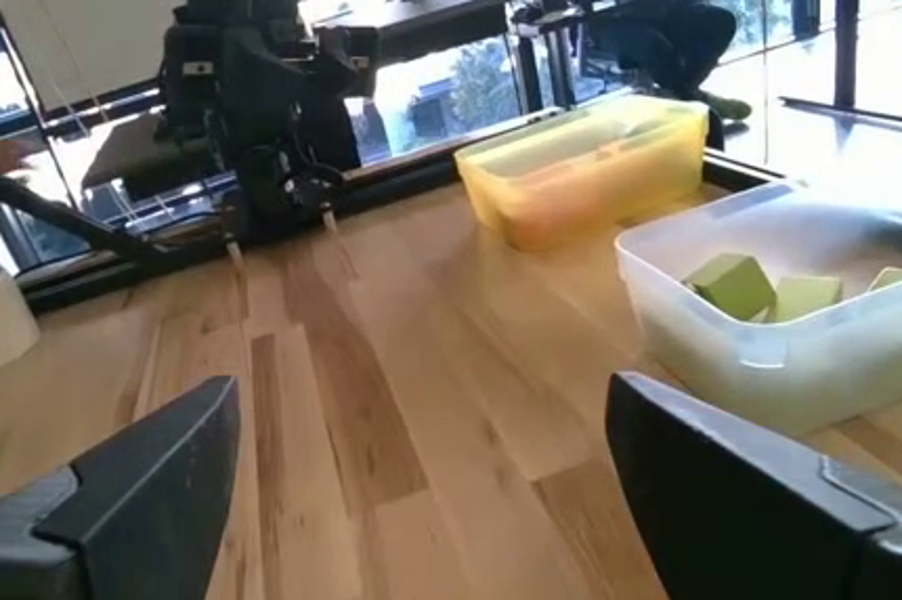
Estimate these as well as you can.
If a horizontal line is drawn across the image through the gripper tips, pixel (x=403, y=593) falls below it.
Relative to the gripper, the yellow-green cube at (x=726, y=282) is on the right.
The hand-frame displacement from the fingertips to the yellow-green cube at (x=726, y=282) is 18.7 cm to the right, 7.2 cm down and 25.0 cm forward.
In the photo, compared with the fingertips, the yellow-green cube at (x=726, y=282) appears higher.
